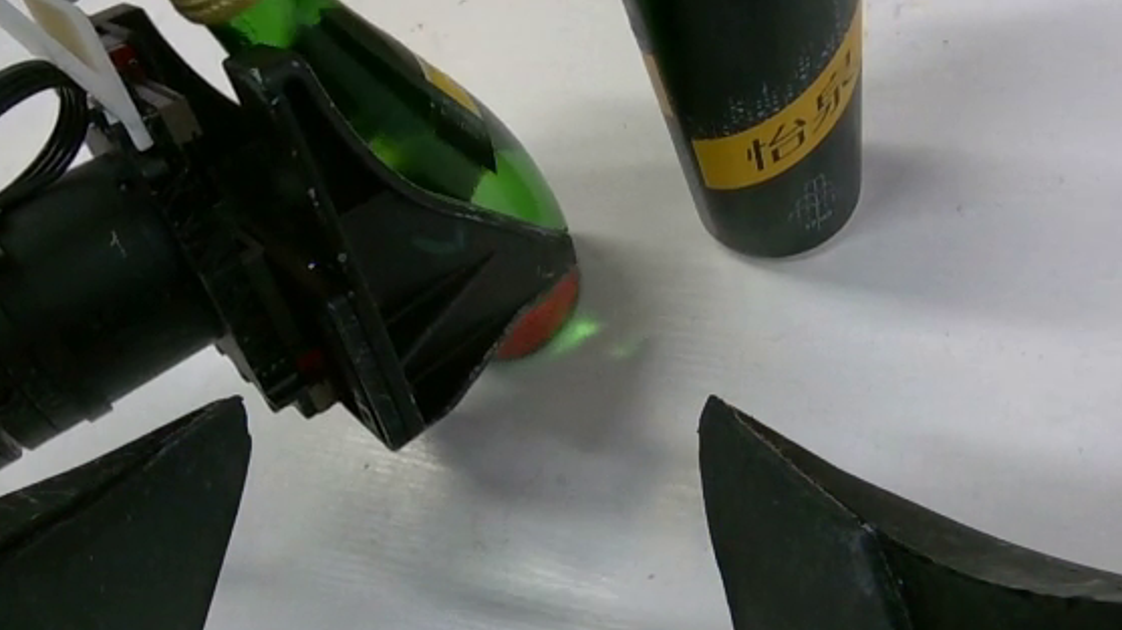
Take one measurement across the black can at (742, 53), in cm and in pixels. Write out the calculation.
Physical size ≈ 5.7 cm
Edges: (641, 53), (861, 53)
Size in pixels = 861 - 641 = 220 px
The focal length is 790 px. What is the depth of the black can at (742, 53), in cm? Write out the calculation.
Distance from the camera = focal length · physical size / size in pixels = 790 · 5.7 / 220 = 20.5 cm
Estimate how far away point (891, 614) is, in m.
0.076
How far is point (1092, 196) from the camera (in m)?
0.248
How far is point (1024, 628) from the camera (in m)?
0.056
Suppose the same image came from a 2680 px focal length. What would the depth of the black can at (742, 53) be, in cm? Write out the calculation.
Distance from the camera = focal length · physical size / size in pixels = 2680 · 5.7 / 220 = 69.4 cm
